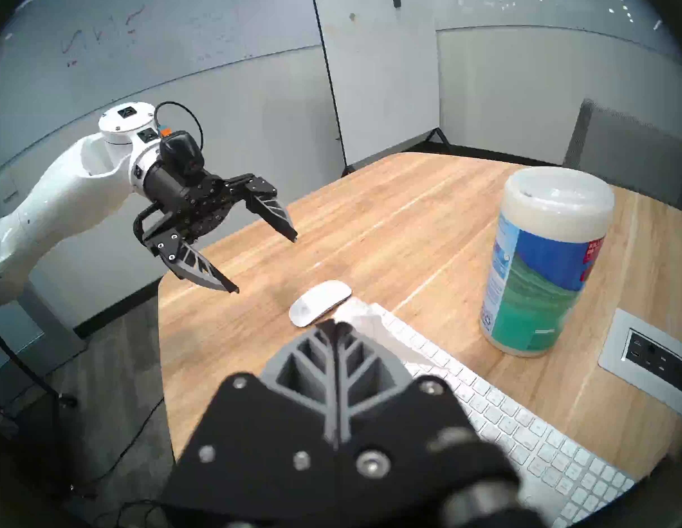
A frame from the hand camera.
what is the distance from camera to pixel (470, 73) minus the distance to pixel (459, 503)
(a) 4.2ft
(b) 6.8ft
b
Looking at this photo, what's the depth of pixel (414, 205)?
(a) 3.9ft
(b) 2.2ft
b
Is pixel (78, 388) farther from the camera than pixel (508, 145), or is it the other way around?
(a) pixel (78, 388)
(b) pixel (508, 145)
b
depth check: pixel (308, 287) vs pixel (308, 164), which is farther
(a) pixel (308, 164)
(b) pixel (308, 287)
a
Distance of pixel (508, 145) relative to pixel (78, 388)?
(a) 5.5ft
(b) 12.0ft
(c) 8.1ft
b
